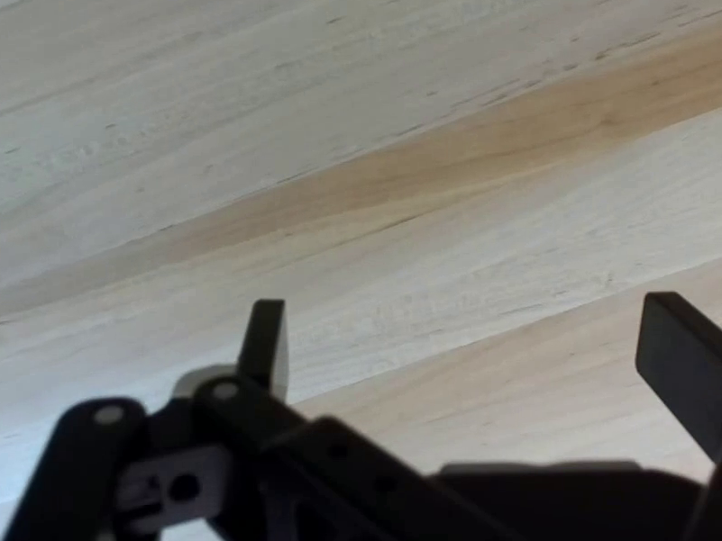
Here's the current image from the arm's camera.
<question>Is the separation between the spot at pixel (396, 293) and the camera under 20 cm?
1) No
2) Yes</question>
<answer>1</answer>
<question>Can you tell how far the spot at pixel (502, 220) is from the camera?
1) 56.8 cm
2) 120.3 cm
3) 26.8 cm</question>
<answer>3</answer>
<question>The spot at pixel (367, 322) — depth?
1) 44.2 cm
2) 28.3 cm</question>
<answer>2</answer>
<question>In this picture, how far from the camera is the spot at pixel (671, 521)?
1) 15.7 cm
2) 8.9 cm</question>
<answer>2</answer>
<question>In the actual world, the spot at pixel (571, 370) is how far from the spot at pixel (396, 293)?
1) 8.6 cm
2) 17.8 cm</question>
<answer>1</answer>
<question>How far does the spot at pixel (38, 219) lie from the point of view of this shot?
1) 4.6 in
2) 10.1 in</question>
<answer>2</answer>
